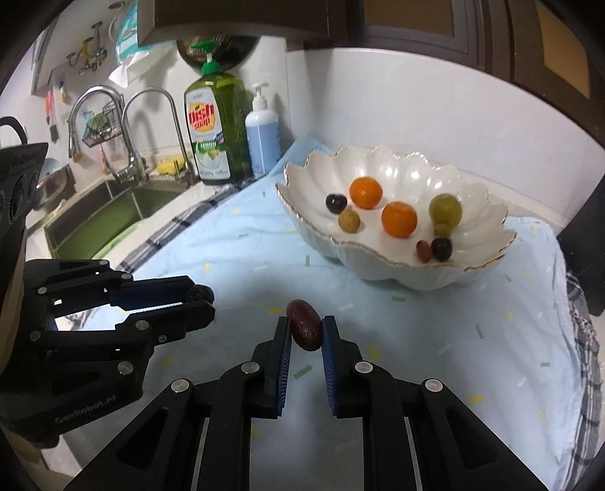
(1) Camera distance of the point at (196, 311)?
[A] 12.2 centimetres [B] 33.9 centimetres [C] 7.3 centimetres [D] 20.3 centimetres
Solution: [A] 12.2 centimetres
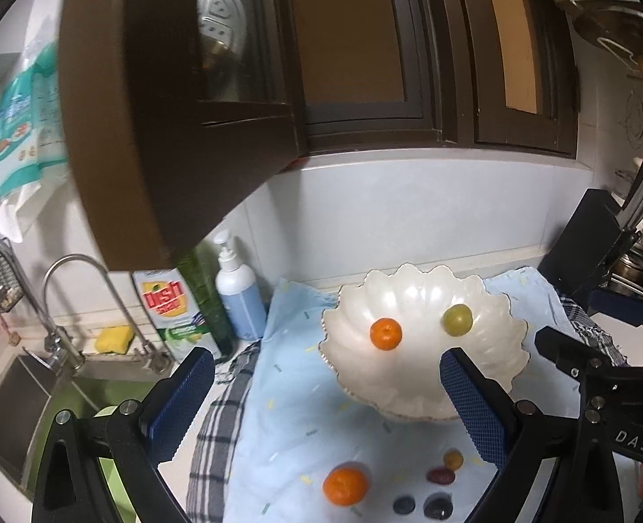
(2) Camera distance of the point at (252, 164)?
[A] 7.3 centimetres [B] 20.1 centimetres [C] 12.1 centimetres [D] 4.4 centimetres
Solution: [B] 20.1 centimetres
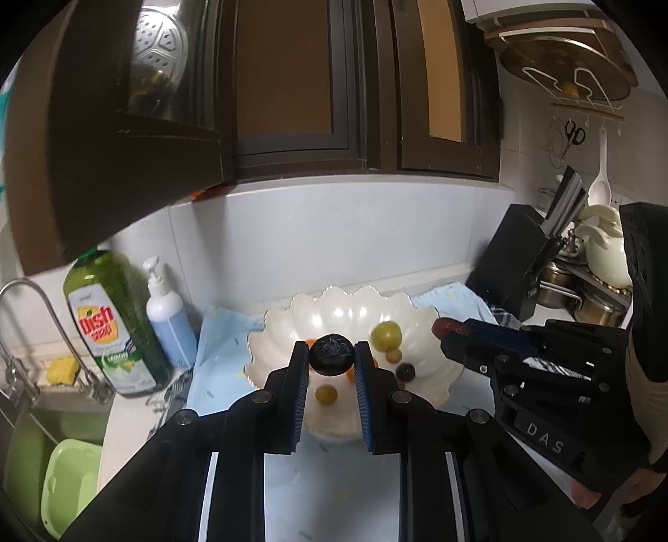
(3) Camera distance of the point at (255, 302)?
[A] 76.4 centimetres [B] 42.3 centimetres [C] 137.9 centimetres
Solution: [B] 42.3 centimetres
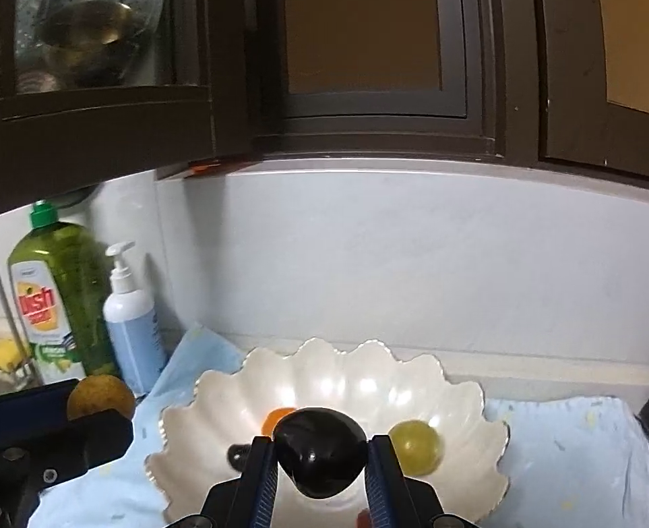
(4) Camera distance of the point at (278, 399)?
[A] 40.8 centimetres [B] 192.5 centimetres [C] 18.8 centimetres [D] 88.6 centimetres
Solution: [A] 40.8 centimetres
